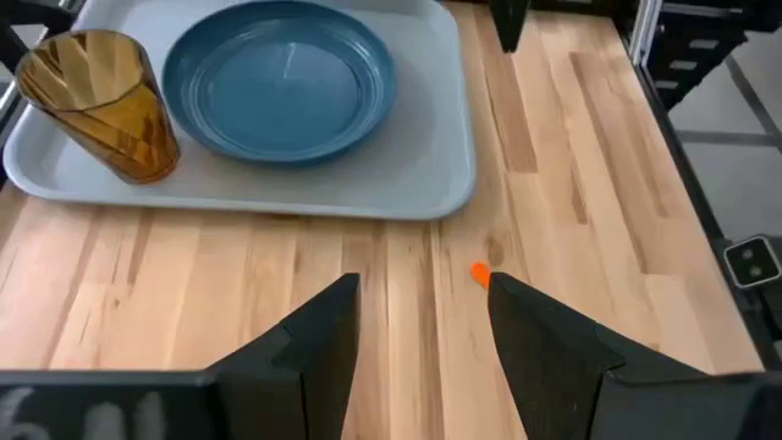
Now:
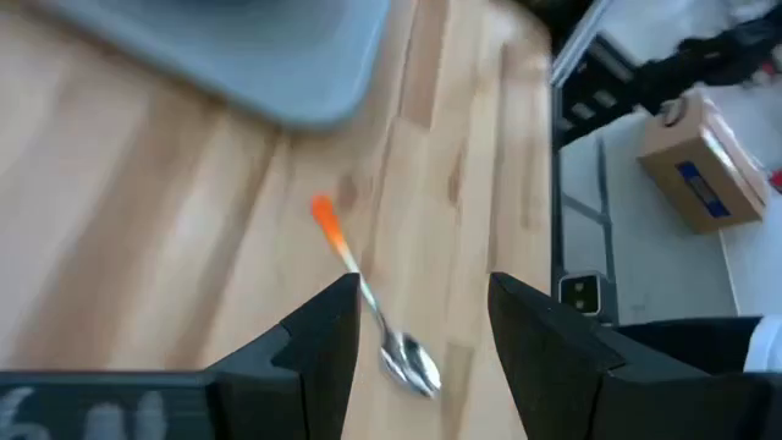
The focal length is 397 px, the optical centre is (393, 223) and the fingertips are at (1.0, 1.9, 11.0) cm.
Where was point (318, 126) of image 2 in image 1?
[453, 210]
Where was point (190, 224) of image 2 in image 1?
[398, 319]
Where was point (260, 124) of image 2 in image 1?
[414, 226]
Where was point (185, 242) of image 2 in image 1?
[400, 334]
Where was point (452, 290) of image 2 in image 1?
[614, 298]
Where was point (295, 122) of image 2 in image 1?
[436, 216]
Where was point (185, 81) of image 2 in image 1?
[354, 219]
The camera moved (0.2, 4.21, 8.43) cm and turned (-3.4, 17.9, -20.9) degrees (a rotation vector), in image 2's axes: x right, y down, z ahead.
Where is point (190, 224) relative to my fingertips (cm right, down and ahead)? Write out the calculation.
Match in image 1: (398, 319)
Lens distortion: small
Without the rotation = (398, 319) rotated by (3.4, -17.9, 20.9) degrees = (241, 272)
Shift in x = 241 − 190 = 51 px
Pixels from centre = 241 − 393 = -152 px
Depth = (focal length × move right − pixels from centre × move ahead) ÷ shift = (397 × 0.2 − (-152) × 8.43) ÷ 51 = (79.4 − (-1281.36)) ÷ 51 = 1360.76 ÷ 51 = 26.7 cm
Right of the camera ≈ -13.8 cm
Down from the camera ≈ 0.1 cm
Offset = (right, down, depth) − fingertips = (-13.8, 0.1, 26.7) − (1.0, 1.9, 11.0) = (-14.8, -1.8, 15.7) cm
Between the fingers? no
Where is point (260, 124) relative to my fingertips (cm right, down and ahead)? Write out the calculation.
Match in image 1: (414, 226)
Lens distortion: small
Without the rotation = (414, 226) rotated by (3.4, -17.9, 20.9) degrees = (292, 187)
Shift in y = 187 − 124 = 63 px
Pixels from centre = 187 − 223 = -36 px
Depth = (focal length × move down − pixels from centre × move ahead) ÷ shift = (397 × 4.21 − (-36) × 8.43) ÷ 63 = (1671.37 − (-303.48)) ÷ 63 = 1974.85 ÷ 63 = 31.3 cm
Right of the camera = (x − centre x) × depth ÷ focal length = (260 − 393) × 31.3 ÷ 397 = -10.5 cm
Down from the camera = (y − centre y) × depth ÷ focal length = (124 − 223) × 31.3 ÷ 397 = -7.8 cm
Offset = (right, down, depth) − fingertips = (-10.5, -7.8, 31.3) − (1.0, 1.9, 11.0) = (-11.5, -9.7, 20.3) cm
Between the fingers? no
